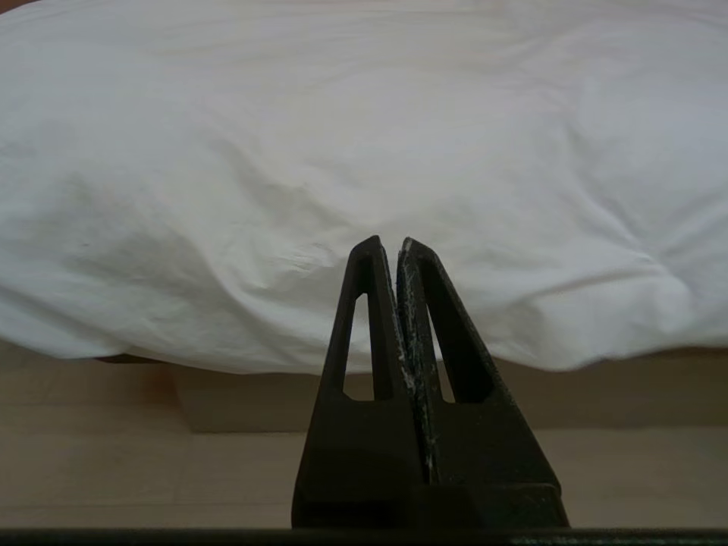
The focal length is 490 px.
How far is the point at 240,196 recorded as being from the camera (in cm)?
45.1

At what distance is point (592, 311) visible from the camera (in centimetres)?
48.1

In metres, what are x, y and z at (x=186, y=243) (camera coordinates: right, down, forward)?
(-0.163, -0.026, 0.445)

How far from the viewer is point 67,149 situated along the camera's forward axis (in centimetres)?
44.9

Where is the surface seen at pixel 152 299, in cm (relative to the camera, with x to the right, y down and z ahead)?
(-21.2, 2.7, 48.6)

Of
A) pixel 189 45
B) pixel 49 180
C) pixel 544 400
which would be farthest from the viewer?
pixel 544 400

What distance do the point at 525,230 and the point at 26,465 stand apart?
0.906 m

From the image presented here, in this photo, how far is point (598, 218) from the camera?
473mm

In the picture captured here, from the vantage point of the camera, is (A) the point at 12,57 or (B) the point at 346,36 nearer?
(A) the point at 12,57

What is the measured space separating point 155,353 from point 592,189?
482 mm

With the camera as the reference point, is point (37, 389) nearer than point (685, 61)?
No

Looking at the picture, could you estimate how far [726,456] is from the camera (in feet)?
2.832

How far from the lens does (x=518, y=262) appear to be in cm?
46.1

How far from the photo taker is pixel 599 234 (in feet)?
1.564

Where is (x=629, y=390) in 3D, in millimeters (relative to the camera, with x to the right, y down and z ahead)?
(451, 200, 829)

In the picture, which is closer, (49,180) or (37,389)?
(49,180)

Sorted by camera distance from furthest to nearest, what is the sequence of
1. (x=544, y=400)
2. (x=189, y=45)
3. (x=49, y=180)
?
(x=544, y=400) → (x=189, y=45) → (x=49, y=180)

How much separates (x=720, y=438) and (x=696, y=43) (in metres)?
0.700

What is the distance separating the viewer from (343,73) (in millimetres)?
526

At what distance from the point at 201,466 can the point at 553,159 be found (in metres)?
0.736

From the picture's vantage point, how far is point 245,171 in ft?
1.486

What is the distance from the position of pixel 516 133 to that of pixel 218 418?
2.208 feet

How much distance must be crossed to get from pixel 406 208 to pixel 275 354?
0.677 feet
